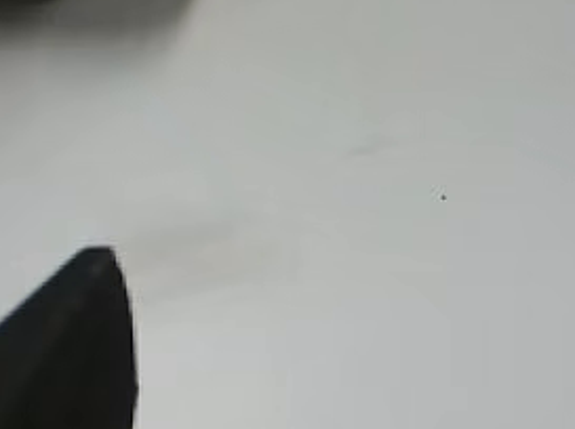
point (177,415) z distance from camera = 14.6 in
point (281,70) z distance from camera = 17.2 in
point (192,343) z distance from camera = 15.0 in
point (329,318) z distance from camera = 14.8 in
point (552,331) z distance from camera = 14.1 in
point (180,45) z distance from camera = 17.8 in
